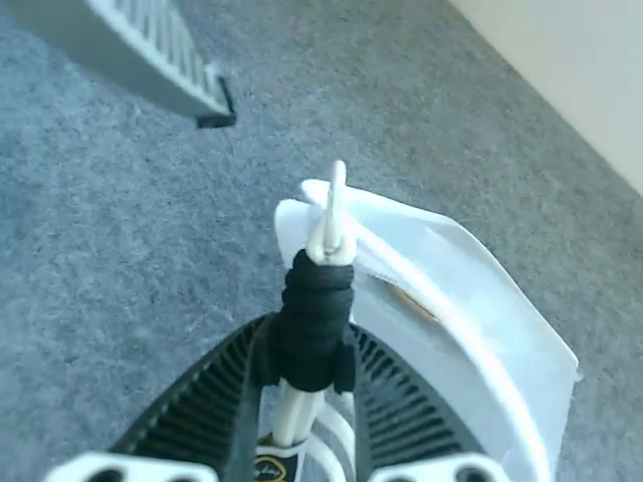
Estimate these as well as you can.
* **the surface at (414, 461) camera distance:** 7.8 cm
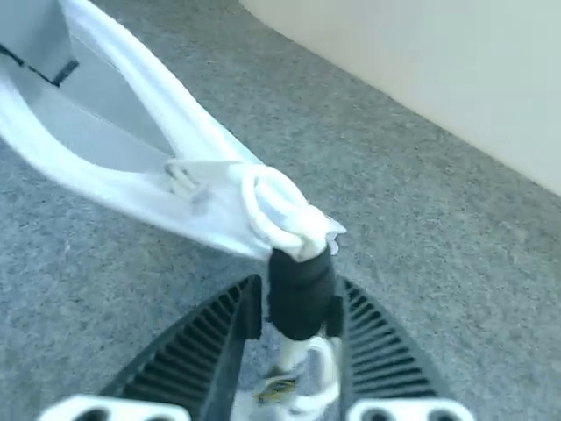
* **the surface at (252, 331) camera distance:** 11.7 cm
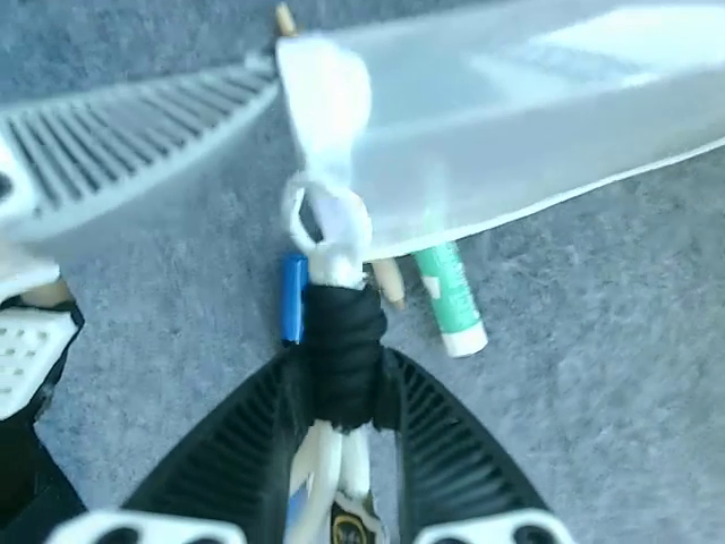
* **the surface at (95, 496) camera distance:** 25.9 cm
